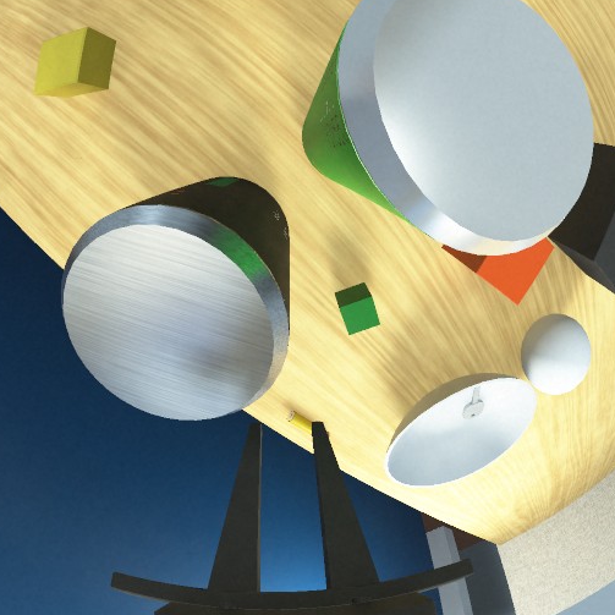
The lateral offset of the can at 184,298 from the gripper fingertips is 26 millimetres to the left.
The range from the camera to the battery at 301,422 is 245 millimetres.
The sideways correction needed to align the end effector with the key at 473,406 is 180 millimetres to the right.
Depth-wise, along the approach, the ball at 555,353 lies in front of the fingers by 36 millimetres.
